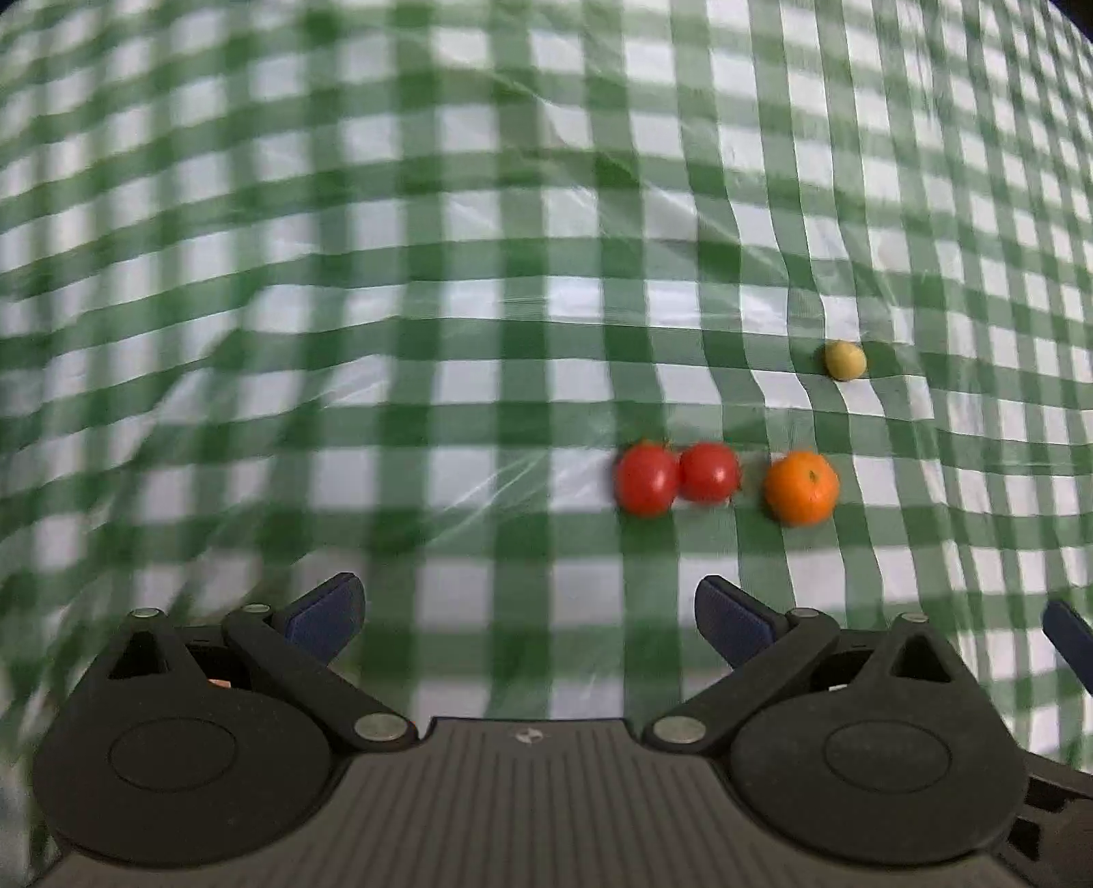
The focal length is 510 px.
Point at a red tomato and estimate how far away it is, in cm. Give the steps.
Pixel: (647, 473)
Edges: (646, 442), (646, 516)
Apparent size = 516 - 442 = 74 px
Physical size ≈ 3.5 cm
Depth = focal length · physical size / apparent size = 510 · 3.5 / 74 = 24.1 cm
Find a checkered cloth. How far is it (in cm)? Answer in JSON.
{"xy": [350, 285], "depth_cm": 29.7}
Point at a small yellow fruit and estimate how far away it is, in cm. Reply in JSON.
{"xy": [844, 358], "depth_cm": 27.3}
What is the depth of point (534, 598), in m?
0.23
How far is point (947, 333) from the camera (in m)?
0.27
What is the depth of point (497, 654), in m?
0.21
